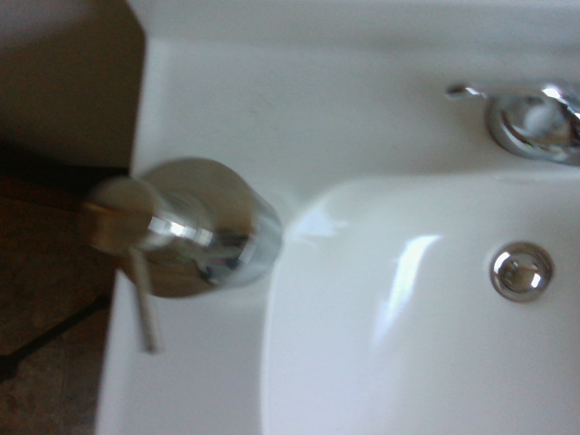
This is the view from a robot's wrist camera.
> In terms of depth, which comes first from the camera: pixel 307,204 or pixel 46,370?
pixel 307,204
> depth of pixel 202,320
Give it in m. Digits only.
0.379
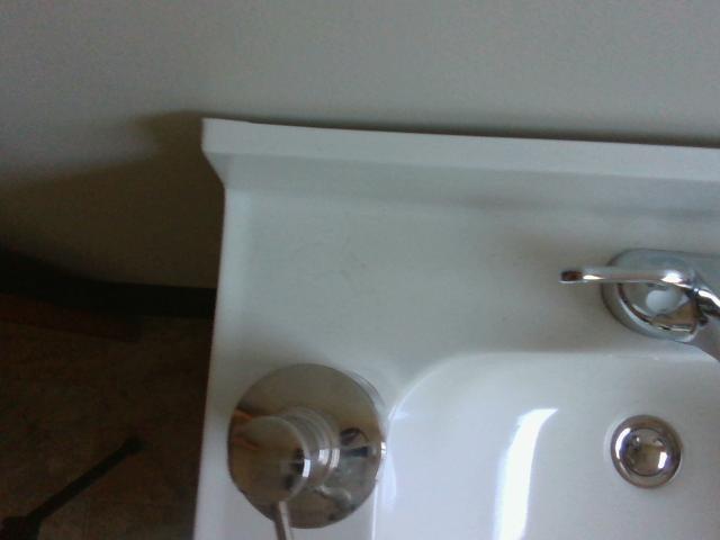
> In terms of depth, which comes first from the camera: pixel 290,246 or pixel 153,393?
pixel 290,246
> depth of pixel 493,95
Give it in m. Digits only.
0.346
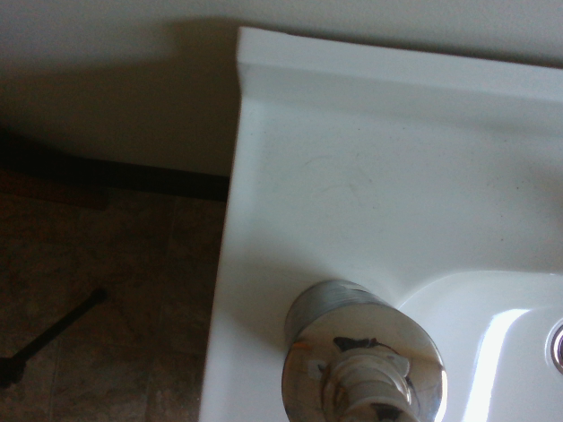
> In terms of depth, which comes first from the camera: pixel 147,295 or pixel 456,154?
pixel 456,154
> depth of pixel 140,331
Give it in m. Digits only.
1.117
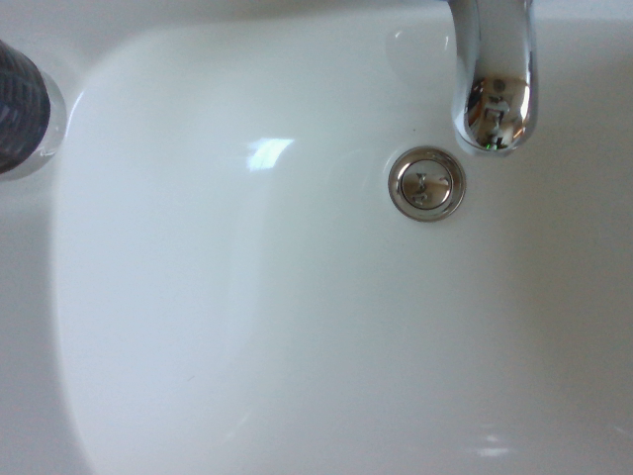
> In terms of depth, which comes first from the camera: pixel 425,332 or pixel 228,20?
pixel 228,20
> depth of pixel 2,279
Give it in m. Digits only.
0.317
